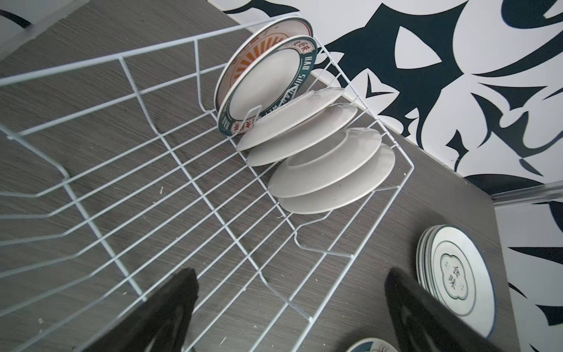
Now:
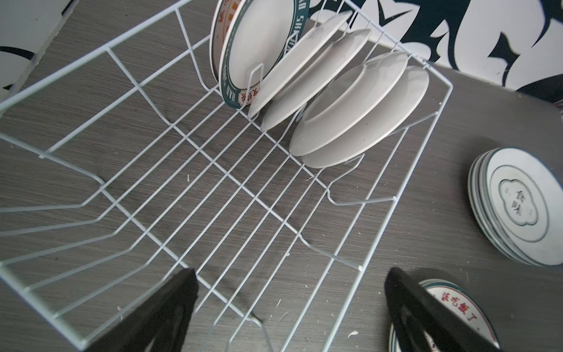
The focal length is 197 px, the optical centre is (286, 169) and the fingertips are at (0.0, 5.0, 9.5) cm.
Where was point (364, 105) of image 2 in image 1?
[343, 168]
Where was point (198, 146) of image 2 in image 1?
[180, 162]
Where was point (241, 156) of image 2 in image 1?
[222, 181]
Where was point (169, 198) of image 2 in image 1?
[136, 207]
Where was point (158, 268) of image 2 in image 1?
[102, 281]
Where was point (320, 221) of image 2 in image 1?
[282, 261]
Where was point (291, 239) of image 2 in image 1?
[251, 274]
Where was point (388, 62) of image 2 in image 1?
[366, 136]
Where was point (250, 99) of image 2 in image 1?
[242, 130]
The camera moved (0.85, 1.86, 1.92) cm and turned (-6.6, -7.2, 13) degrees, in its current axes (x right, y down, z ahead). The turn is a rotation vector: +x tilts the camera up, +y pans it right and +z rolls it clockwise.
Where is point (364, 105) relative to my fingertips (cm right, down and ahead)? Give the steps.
Same point in image 1: (343, 168)
Lens distortion: small, but non-square pixels can throw off triangulation
Estimated depth ~ 19.0 cm
Right of the camera ~ 7.5 cm
Down from the camera ~ -5.8 cm
Offset = (right, down, depth) - fingertips = (7.5, -5.8, 19.0) - (0.0, 5.0, 9.5) = (7.5, -10.8, 9.5) cm
Between the fingers? no
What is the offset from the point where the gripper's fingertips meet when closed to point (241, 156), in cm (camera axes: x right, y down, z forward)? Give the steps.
Same point in image 1: (222, 181)
Lens distortion: small, but non-square pixels can throw off triangulation
Estimated depth ~ 30.3 cm
Right of the camera = (x - centre x) * depth / focal length = (241 - 286) * 30.3 / 197 = -6.9 cm
Down from the camera = (y - centre y) * depth / focal length = (156 - 169) * 30.3 / 197 = -2.0 cm
Offset = (right, down, depth) - fingertips = (-6.9, -2.0, 30.3) - (0.0, 5.0, 9.5) = (-6.9, -7.0, 20.8) cm
Between the fingers? no
